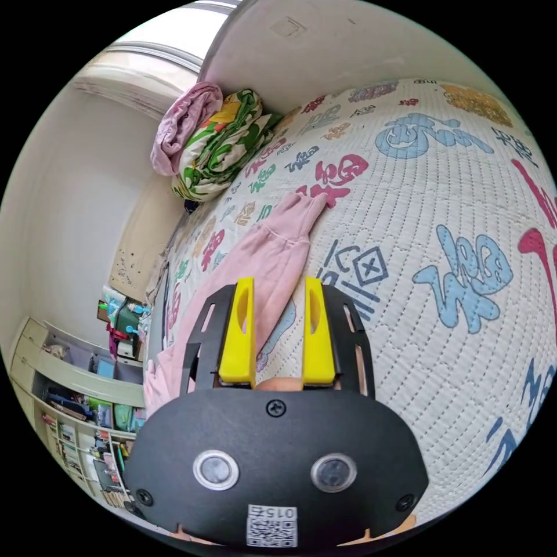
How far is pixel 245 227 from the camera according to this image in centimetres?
56.5

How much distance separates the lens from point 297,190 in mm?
424
